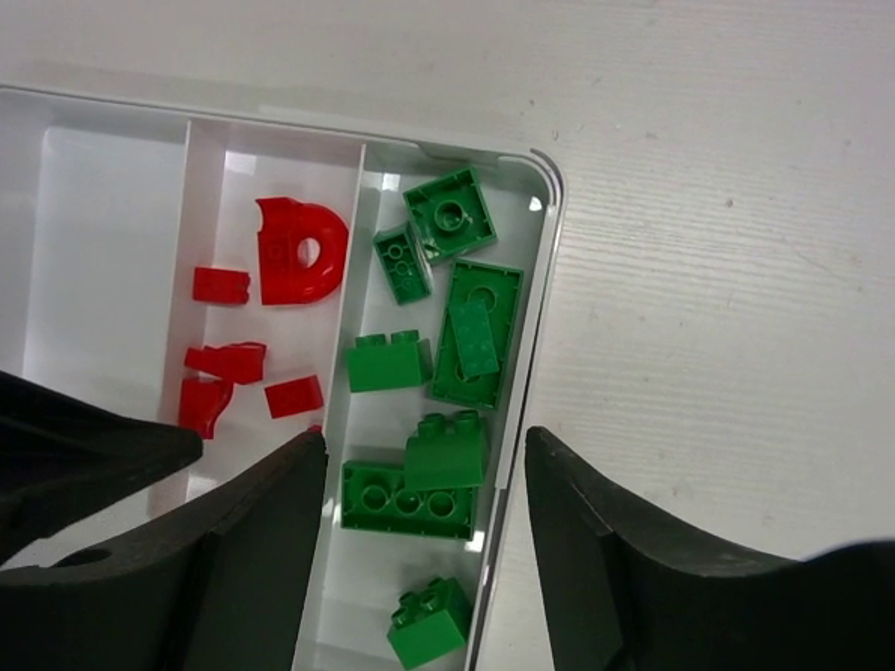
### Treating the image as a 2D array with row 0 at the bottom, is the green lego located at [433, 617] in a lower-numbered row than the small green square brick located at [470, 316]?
yes

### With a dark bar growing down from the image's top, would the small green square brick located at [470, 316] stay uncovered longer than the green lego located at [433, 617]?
no

